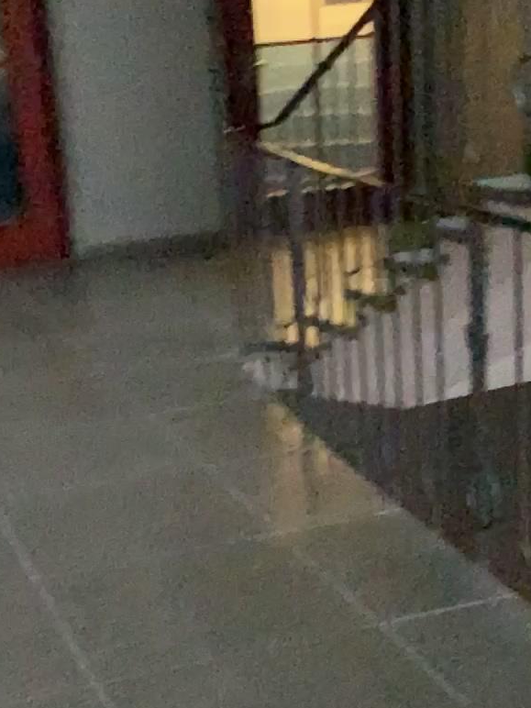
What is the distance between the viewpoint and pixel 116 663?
3.27 metres

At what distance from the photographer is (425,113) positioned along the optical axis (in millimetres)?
4873

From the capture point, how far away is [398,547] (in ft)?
12.6

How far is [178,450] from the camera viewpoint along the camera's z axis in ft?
15.6

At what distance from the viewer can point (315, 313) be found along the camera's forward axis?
4.41m

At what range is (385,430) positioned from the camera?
13.3 ft
